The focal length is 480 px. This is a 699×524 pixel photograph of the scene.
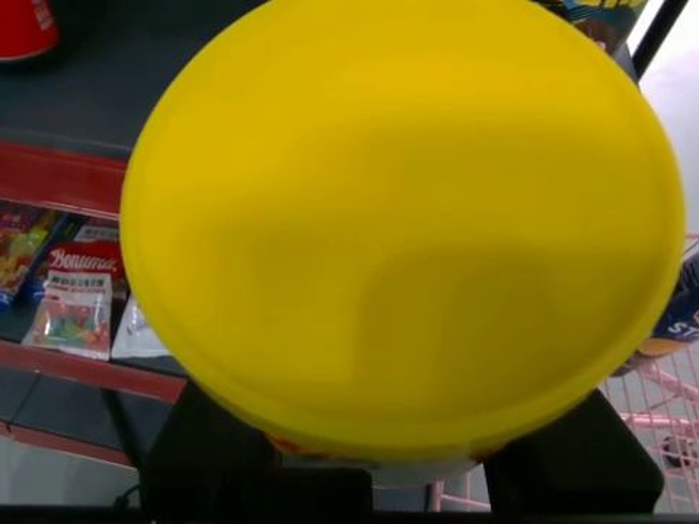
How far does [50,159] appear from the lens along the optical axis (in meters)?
0.293

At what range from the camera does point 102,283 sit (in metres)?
0.656

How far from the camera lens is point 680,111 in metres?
1.948

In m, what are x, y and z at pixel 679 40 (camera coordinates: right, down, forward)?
(1.481, -1.002, 2.209)

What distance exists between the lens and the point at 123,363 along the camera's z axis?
640mm

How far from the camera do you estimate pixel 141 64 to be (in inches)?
13.61

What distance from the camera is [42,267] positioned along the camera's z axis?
2.283ft

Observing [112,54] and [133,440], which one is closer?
[112,54]

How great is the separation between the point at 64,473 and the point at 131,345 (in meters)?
0.572

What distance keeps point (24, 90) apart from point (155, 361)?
41.1 cm

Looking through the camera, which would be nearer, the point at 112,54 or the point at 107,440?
the point at 112,54

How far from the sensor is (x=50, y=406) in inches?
38.70

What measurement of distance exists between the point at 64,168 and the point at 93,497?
3.132 ft

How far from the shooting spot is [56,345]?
64.3cm

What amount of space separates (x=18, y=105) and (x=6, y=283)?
468 mm

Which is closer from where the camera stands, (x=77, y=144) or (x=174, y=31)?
(x=77, y=144)

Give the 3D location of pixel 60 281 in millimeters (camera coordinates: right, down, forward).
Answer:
(-413, 28, 664)

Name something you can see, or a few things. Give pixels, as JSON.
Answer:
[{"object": "yellow-lidded can", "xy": [401, 219]}]
